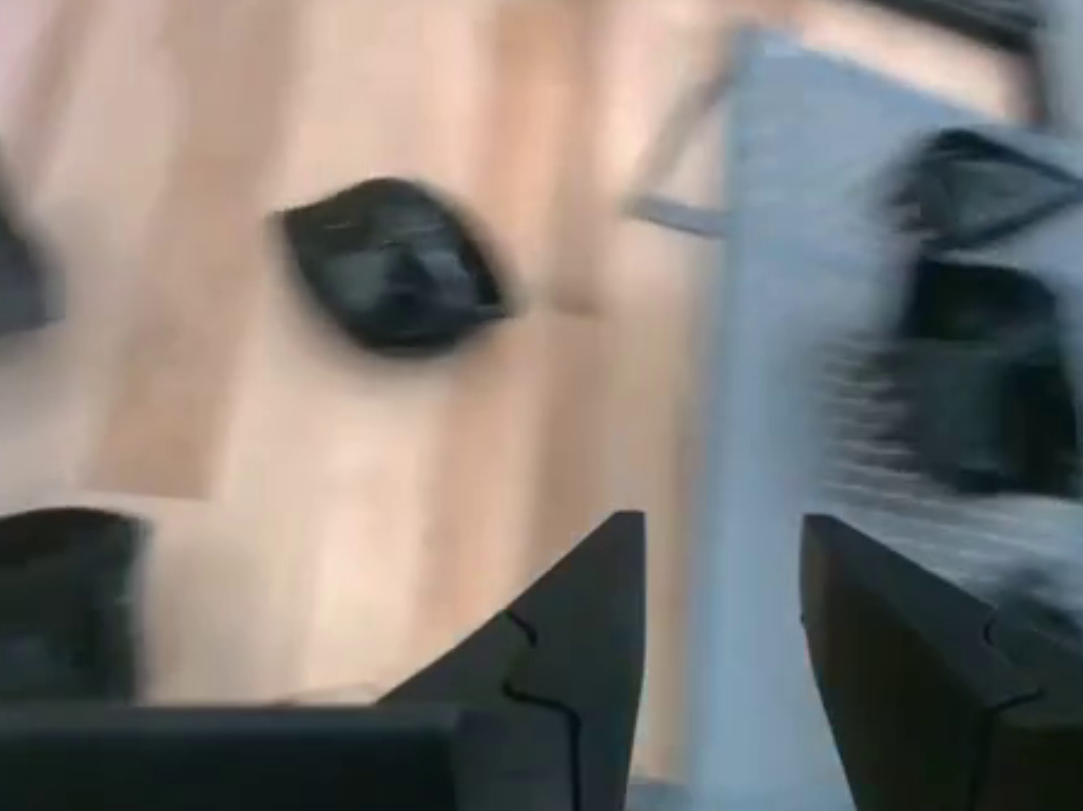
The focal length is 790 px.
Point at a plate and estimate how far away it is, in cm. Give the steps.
Position in the image: (387, 261)
Opposite edges: (363, 183), (430, 355)
Span in the image = √((430 − 363)² + (355 − 183)²) = 185 px
True span ≈ 8.3 cm
Distance = focal length × true span / span in the image = 790 × 8.3 / 185 = 35.4 cm
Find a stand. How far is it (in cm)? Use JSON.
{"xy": [843, 287], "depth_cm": 29.7}
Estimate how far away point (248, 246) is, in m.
0.359
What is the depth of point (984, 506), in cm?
29.2
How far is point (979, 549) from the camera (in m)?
0.285
